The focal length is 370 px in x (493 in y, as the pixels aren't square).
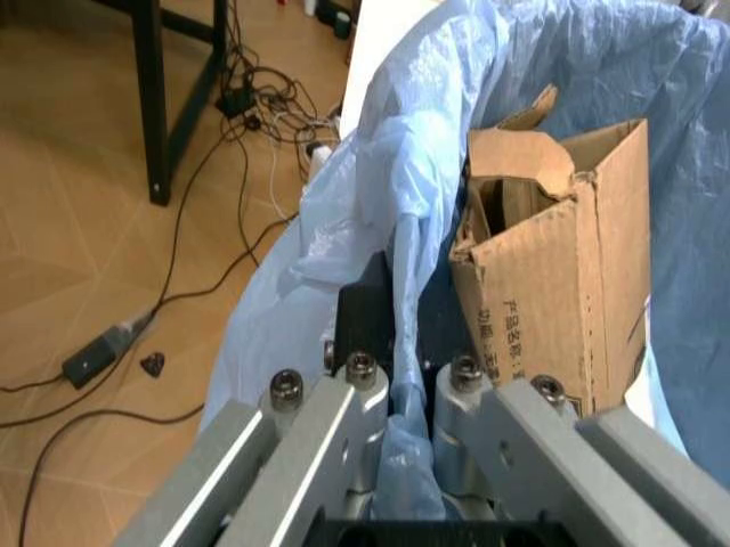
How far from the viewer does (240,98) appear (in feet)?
5.203

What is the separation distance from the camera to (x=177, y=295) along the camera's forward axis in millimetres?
1055

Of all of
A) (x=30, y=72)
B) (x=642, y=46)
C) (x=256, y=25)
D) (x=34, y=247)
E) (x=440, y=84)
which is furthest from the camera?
(x=256, y=25)

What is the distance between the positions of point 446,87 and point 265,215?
125.5 centimetres

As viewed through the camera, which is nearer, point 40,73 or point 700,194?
point 700,194

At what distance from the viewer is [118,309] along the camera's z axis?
0.982 metres

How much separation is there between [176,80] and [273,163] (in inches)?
20.42

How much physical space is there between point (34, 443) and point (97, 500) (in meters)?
0.169

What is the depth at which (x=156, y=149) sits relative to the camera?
1075 millimetres

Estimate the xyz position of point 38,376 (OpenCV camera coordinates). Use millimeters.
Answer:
(-752, 173, 845)

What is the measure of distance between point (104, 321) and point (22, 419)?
22.4cm

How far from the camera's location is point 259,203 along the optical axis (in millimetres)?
1337

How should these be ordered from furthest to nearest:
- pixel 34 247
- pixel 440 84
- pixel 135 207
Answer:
pixel 135 207 → pixel 34 247 → pixel 440 84

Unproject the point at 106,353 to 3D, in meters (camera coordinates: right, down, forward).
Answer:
(-0.625, 0.141, 0.889)

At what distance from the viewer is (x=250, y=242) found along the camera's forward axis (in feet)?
4.048

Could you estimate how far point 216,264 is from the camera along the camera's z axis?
114.7cm

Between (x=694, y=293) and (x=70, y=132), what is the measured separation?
1.613m

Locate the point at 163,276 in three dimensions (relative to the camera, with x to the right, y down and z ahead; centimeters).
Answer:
(-58.4, 0.0, 107.2)

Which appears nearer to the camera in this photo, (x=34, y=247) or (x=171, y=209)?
(x=34, y=247)

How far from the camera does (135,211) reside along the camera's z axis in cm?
115.6

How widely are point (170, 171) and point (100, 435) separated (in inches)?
26.17

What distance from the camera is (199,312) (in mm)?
1048

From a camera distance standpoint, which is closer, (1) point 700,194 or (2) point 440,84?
(2) point 440,84
